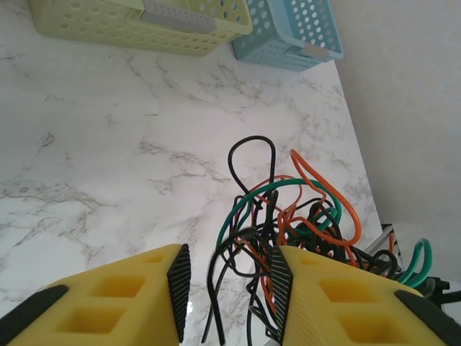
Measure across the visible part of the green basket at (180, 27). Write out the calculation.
True size ≈ 21.0 cm
Opposite edges: (36, 28), (251, 28)
Apparent size = 251 - 36 = 215 px
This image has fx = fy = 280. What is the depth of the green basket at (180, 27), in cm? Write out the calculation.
Distance = focal length * true size / apparent size = 280 * 21.0 / 215 = 27.3 cm
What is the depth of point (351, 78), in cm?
72.7
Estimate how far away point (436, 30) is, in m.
0.594
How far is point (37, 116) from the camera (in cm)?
22.9
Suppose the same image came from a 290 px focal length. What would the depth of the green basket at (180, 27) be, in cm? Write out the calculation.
Distance = focal length * true size / apparent size = 290 * 21.0 / 215 = 28.3 cm
